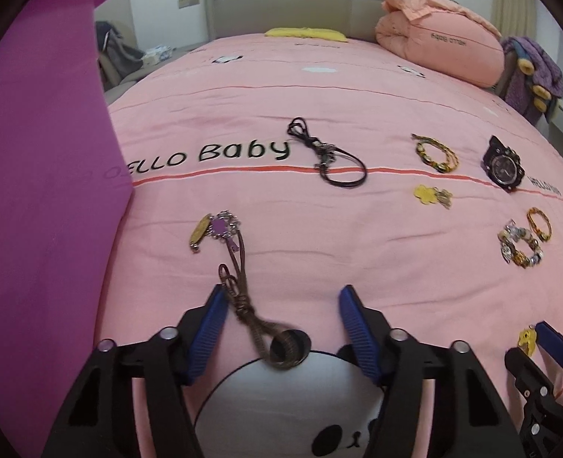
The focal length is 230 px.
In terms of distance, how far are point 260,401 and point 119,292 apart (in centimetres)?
10.2

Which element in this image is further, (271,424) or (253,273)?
(253,273)

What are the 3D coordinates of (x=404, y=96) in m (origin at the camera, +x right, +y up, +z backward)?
(0.225, 0.246, -0.326)

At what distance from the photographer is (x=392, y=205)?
0.149m

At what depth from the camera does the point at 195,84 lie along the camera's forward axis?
1.165 feet

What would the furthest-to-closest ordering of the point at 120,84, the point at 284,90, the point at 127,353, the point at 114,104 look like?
1. the point at 120,84
2. the point at 114,104
3. the point at 284,90
4. the point at 127,353

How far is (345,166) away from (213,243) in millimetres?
119

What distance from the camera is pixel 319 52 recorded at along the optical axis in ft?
1.945

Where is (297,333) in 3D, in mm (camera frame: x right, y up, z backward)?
(7, -49, -98)

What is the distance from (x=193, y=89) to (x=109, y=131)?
0.920 ft

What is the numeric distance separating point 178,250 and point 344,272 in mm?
98

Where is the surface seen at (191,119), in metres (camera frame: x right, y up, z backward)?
(-0.110, 0.134, -0.243)

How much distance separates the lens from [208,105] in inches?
10.64

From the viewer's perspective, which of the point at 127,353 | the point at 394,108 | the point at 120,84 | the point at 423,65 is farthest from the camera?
the point at 120,84

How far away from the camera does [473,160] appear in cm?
20.3

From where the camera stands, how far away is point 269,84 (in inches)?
12.80

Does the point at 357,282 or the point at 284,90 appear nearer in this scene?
the point at 357,282

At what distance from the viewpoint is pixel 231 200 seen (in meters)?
0.154

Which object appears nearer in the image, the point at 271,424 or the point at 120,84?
the point at 271,424

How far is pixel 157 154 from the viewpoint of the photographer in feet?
0.661

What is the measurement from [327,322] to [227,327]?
4.8cm

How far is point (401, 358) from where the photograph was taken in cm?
5.9

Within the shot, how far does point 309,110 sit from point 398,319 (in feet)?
0.798
